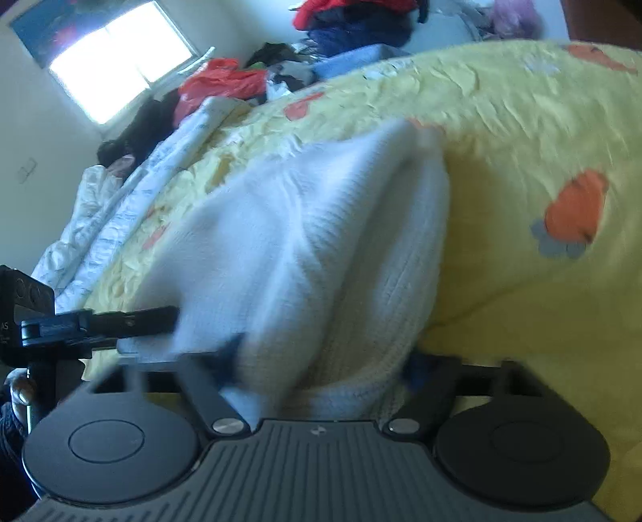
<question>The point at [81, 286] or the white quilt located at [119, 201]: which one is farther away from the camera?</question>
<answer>The white quilt located at [119, 201].</answer>
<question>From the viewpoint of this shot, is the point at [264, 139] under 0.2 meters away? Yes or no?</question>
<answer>No.</answer>
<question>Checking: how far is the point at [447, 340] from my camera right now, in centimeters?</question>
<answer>Approximately 14.5 centimeters.</answer>
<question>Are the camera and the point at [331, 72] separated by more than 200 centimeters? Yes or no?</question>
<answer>No.</answer>
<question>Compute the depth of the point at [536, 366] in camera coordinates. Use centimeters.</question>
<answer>Approximately 11.1 centimeters.</answer>
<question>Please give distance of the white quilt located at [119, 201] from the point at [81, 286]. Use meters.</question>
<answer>Approximately 0.237 meters.</answer>
